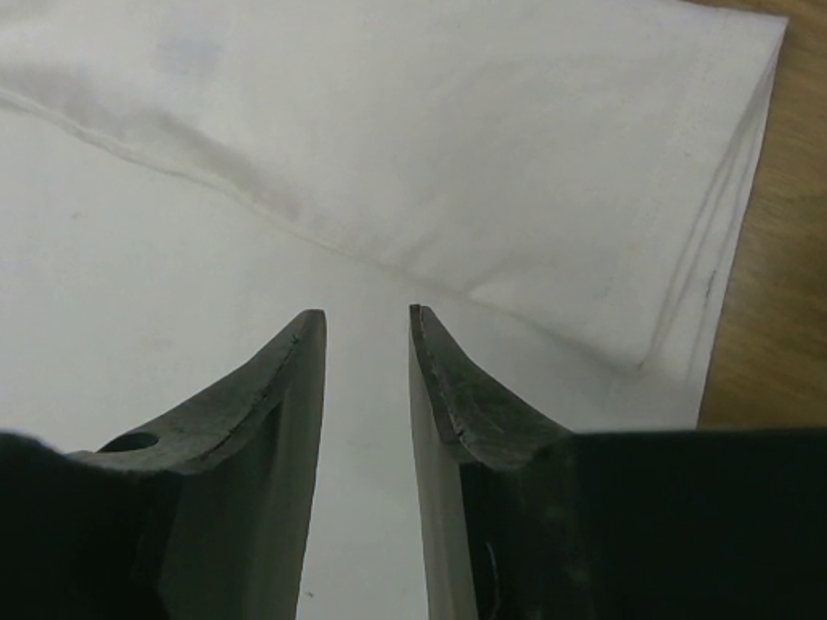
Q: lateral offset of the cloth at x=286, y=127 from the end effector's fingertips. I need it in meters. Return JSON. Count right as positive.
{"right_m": -0.032}
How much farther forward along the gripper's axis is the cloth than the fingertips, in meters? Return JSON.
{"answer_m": 0.101}
